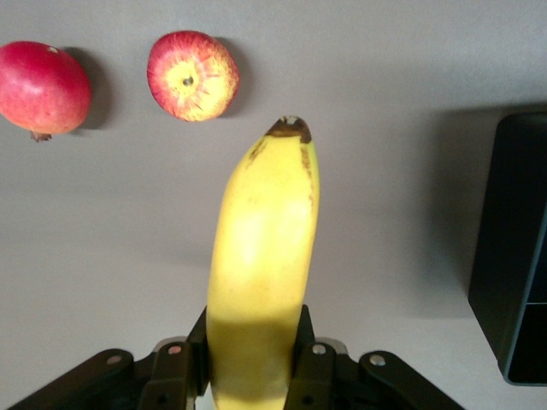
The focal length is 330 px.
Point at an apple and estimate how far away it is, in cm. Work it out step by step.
Pixel: (192, 73)
Opposite edges: (147, 76), (238, 76)
Size in the image = 238 - 147 = 91 px
Physical size ≈ 7.4 cm
Depth = focal length × physical size / size in the image = 330 × 7.4 / 91 = 26.8 cm
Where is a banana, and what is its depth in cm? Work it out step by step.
Pixel: (265, 238)
Opposite edges: (212, 255), (308, 271)
Size in the image = √((308 - 212)² + (271 - 255)²) = 97 px
Physical size ≈ 3.5 cm
Depth = focal length × physical size / size in the image = 330 × 3.5 / 97 = 11.9 cm
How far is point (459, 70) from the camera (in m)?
0.298
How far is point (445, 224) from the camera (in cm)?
35.9
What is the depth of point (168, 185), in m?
0.372
